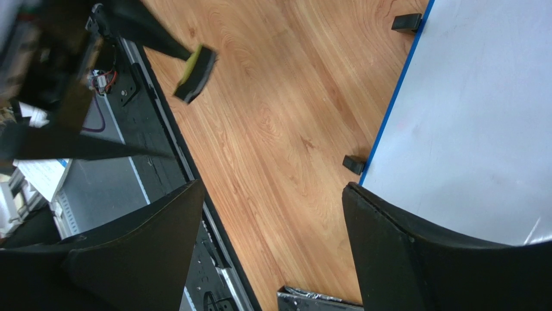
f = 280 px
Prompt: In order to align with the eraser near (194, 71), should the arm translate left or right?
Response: left

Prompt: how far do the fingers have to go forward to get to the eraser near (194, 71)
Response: approximately 11 centimetres

